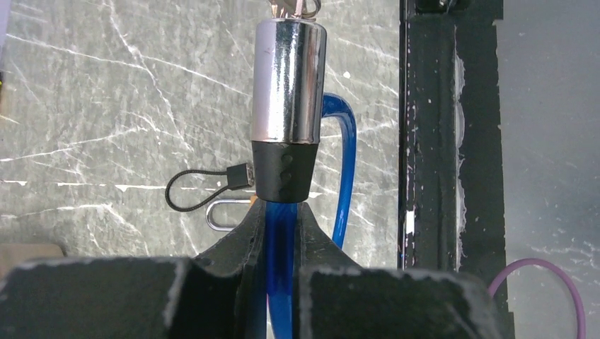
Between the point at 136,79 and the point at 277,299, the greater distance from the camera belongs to the point at 136,79.
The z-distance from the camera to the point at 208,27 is 49 centimetres.
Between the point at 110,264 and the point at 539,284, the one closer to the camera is the point at 110,264.
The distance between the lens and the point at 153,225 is 46 centimetres.
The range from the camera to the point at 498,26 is 41 centimetres.
